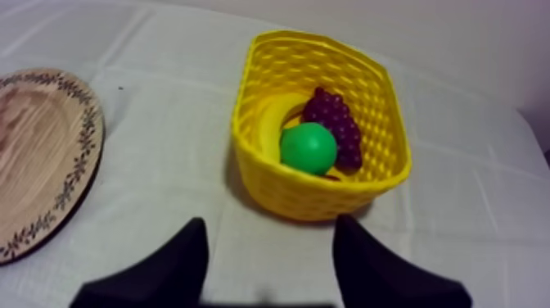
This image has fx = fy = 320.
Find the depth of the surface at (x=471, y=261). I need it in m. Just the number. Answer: 0.371
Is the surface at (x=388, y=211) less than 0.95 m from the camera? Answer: Yes.
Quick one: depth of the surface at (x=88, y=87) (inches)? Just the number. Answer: 14.5
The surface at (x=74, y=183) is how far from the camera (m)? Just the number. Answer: 0.291
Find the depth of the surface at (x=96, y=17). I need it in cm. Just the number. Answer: 47.4
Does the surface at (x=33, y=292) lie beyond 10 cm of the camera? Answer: Yes.
